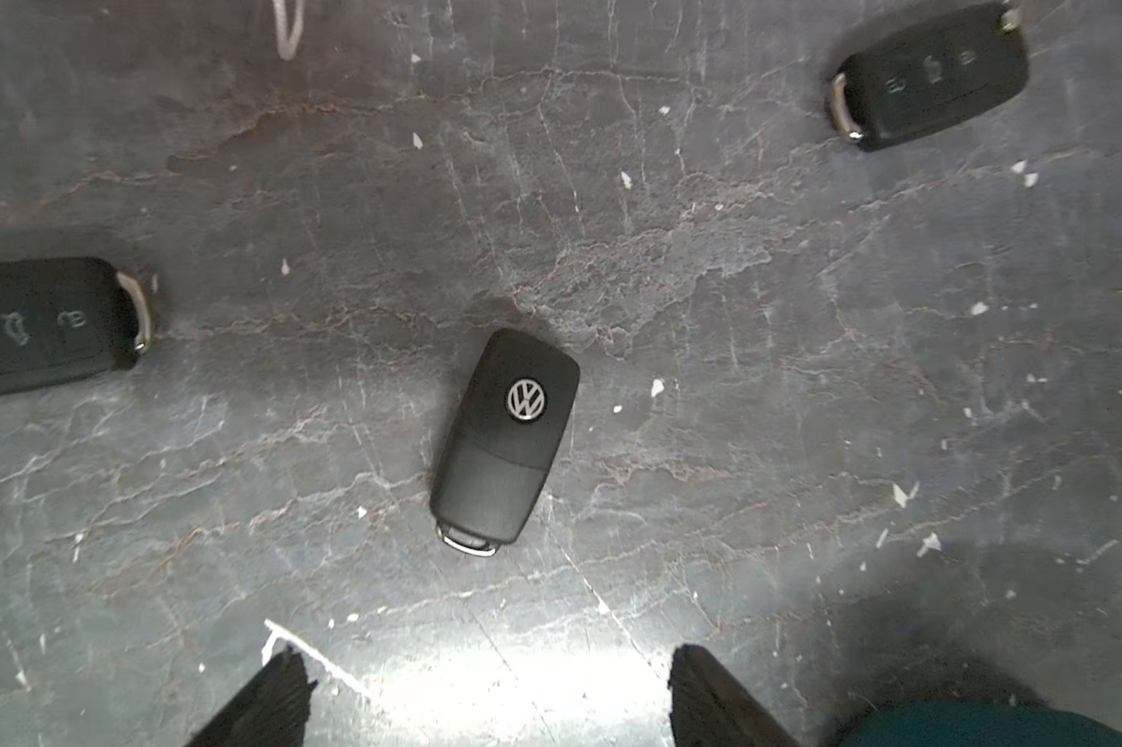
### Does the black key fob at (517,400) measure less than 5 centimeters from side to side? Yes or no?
yes

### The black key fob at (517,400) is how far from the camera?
15.6 centimeters

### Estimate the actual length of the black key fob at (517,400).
7.3 centimeters

